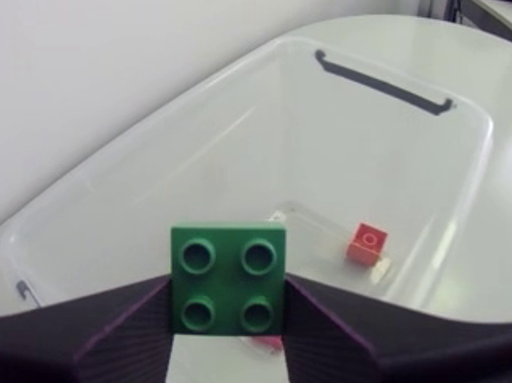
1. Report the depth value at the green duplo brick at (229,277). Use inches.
~3.9 inches
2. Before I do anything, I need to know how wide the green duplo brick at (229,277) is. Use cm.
~3.2 centimetres
